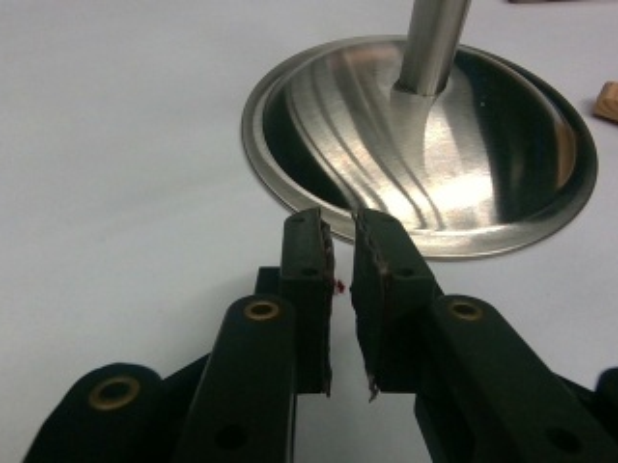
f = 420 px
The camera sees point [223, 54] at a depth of 224mm.
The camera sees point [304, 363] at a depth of 78mm.
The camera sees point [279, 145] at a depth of 171mm.
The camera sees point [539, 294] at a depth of 135mm.
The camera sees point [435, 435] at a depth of 67mm.
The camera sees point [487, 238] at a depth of 145mm.
